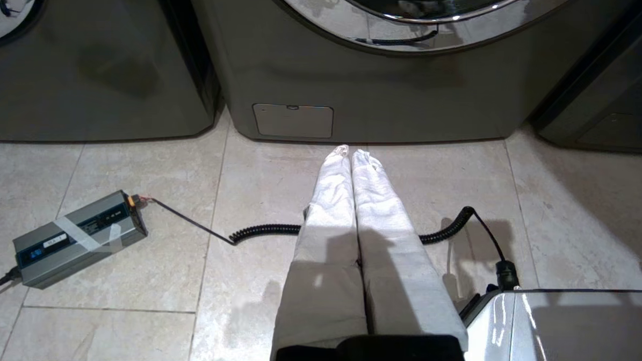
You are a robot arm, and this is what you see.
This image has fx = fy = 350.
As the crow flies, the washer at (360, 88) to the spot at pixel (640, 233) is sixty-seven centimetres.
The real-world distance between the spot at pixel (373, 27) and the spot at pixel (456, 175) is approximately forty-three centimetres.
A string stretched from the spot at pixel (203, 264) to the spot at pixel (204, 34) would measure forty-two centimetres.
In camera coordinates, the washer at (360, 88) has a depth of sixty-four centimetres.
